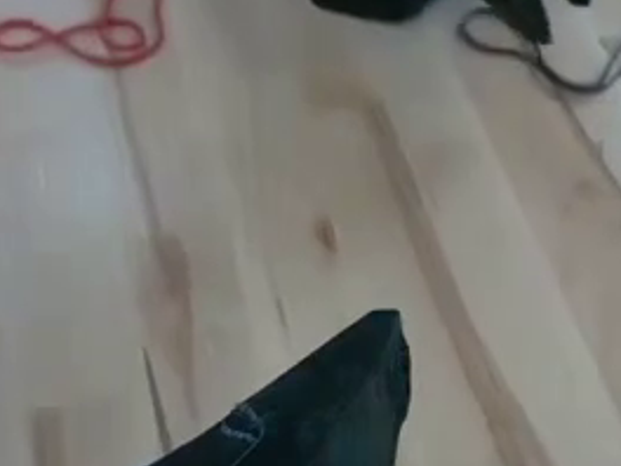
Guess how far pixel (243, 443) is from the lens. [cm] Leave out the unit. 7.0
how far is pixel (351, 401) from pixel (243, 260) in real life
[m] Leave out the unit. 0.273
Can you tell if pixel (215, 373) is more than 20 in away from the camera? No.
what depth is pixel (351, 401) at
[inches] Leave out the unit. 3.1
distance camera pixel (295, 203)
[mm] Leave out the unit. 362
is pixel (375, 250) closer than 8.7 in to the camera No.
